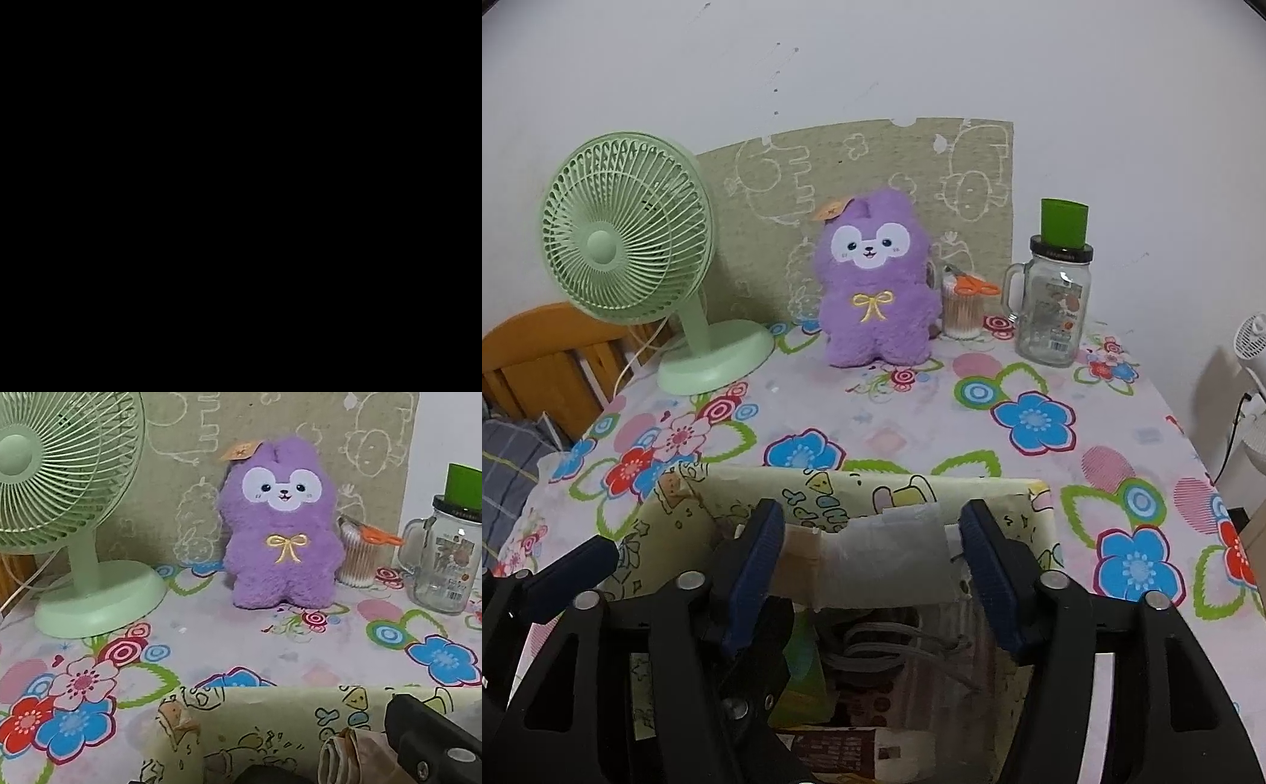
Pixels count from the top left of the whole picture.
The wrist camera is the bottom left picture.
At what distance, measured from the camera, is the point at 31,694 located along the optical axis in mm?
315

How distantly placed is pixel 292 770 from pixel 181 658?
0.651 ft

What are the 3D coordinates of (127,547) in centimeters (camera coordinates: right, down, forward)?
(-16.9, -6.6, 55.6)

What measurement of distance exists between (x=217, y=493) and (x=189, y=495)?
39 mm

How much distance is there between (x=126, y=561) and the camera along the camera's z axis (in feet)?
1.711

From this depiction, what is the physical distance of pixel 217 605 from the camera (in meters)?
0.448

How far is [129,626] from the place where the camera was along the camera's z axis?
41.3cm

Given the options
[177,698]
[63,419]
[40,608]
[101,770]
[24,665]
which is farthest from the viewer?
[40,608]

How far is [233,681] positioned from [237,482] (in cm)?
24.2

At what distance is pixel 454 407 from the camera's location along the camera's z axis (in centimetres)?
45.2

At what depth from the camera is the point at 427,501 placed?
1.704ft

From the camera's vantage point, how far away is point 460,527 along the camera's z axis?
39.1 centimetres

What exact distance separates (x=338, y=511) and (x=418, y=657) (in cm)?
25.9

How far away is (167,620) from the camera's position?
0.418 m

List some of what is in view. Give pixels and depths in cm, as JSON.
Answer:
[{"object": "green desk fan", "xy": [43, 471], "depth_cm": 28.2}, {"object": "green lid", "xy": [467, 487], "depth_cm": 37.5}, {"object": "purple plush toy", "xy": [280, 526], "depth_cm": 41.7}, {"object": "pale green patterned box", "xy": [179, 748], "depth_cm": 15.5}]

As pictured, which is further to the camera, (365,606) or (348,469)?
(348,469)

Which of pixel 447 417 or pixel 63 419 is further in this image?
pixel 447 417

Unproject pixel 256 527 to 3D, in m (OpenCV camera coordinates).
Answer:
(0.017, -0.068, 0.423)
